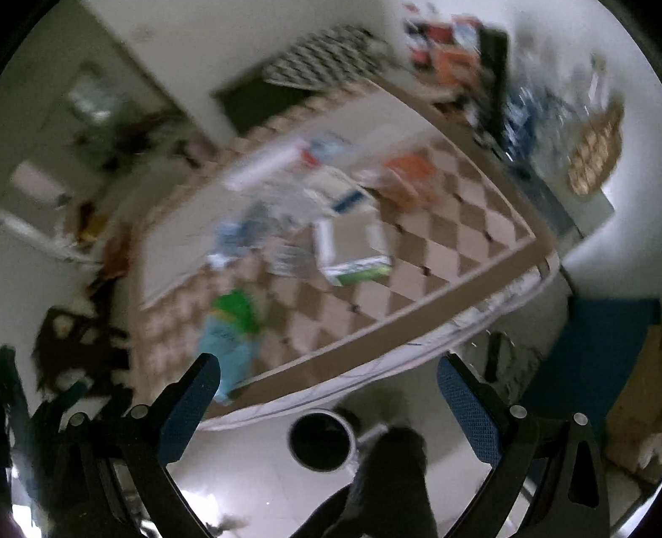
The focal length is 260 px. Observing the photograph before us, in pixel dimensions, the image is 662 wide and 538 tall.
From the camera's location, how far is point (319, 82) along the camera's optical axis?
0.946m

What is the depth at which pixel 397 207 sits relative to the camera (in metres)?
0.425

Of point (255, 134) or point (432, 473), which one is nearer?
point (255, 134)

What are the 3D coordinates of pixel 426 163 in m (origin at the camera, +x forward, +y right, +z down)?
(0.406, 0.166, -0.184)

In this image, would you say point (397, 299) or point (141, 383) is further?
point (141, 383)

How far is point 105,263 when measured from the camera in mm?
1717

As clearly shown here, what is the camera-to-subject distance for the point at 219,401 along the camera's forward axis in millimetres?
391

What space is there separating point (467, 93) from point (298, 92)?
2.758 ft

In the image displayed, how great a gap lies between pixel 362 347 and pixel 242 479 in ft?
4.219

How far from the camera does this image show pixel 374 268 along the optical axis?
0.356m

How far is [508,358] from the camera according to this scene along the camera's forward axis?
0.513 meters

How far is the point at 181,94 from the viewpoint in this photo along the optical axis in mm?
943

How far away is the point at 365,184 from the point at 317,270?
0.560 ft

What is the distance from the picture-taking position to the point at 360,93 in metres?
0.586

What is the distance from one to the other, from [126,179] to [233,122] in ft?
10.414

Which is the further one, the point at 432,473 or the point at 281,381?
the point at 432,473

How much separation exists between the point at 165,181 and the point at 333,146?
2.522 metres

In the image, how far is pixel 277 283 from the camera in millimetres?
442

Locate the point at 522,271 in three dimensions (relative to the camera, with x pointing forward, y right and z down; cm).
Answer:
(31.7, 28.9, 0.0)

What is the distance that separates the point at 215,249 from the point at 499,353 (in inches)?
27.98

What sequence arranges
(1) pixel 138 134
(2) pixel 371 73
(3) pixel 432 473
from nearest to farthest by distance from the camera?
(3) pixel 432 473
(2) pixel 371 73
(1) pixel 138 134

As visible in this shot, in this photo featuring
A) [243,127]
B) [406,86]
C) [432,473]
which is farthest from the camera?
[243,127]

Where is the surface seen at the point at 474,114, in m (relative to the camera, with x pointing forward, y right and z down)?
(0.418, 0.299, -0.329)
